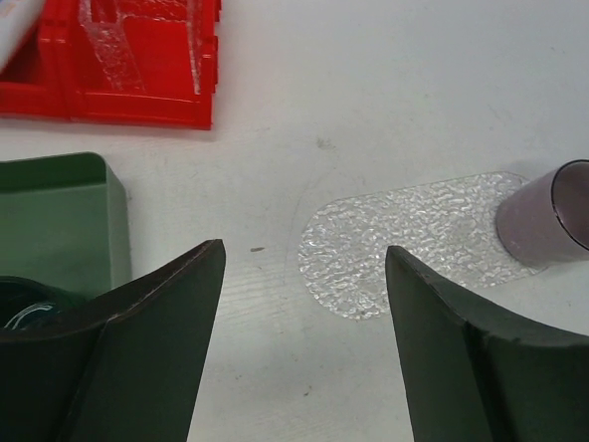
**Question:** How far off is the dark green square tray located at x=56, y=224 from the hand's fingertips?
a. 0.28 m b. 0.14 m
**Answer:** a.

